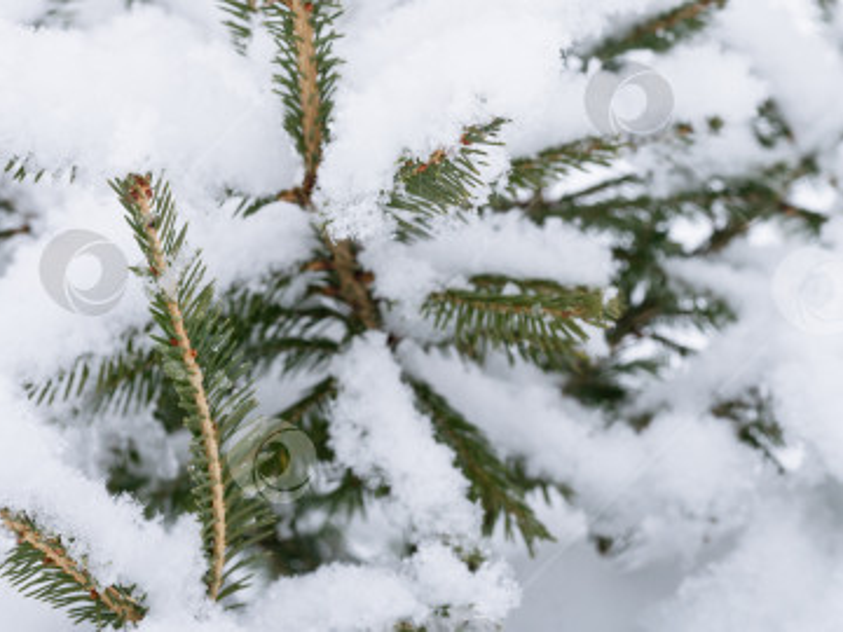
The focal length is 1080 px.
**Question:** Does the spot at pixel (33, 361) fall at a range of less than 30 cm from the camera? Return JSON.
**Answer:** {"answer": false}

